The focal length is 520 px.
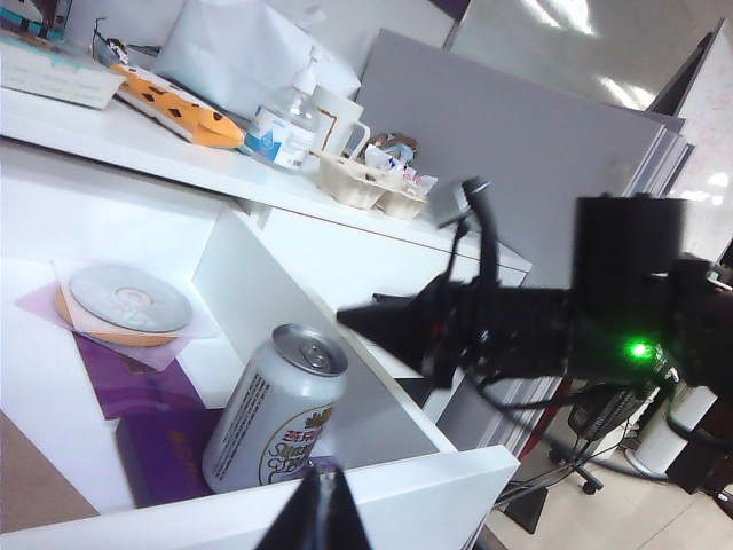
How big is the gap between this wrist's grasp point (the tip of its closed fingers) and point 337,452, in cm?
36.3

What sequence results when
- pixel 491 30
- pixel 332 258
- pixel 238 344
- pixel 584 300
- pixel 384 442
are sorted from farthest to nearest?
1. pixel 491 30
2. pixel 332 258
3. pixel 238 344
4. pixel 384 442
5. pixel 584 300

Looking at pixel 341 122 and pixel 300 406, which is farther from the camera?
pixel 341 122

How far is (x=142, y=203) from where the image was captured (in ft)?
1.69

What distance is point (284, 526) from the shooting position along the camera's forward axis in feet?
0.26

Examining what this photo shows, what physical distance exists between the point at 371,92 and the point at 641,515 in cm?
246.1

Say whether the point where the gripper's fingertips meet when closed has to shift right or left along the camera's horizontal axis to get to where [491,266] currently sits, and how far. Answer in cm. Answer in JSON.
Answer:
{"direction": "right", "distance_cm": 8.2}

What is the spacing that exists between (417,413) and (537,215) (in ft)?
2.29

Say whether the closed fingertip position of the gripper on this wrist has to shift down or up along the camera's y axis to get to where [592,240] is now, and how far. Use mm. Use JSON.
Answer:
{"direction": "up", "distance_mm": 59}

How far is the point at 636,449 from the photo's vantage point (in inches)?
121.90

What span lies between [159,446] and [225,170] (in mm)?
306

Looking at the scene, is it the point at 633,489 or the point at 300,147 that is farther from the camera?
the point at 633,489

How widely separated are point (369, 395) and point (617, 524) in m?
2.50

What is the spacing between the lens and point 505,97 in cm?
106.4

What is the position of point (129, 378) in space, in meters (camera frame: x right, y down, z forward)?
(-0.208, 0.086, 0.441)

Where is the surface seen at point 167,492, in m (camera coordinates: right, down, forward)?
(-0.144, 0.149, 0.360)

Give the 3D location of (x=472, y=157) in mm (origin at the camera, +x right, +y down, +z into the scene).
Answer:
(205, -253, 1106)

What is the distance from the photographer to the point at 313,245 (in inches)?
26.44

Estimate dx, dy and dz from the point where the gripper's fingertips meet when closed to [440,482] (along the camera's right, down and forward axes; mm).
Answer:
(48, 86, 219)

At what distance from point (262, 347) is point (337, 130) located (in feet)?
1.65

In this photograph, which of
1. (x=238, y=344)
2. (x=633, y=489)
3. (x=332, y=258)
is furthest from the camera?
(x=633, y=489)

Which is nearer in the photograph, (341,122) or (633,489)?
(341,122)

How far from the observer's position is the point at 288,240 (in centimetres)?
64.2

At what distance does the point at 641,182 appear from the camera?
0.87m

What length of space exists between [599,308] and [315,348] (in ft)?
0.62

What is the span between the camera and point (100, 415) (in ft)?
1.28

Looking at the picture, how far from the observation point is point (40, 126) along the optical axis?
17.01 inches
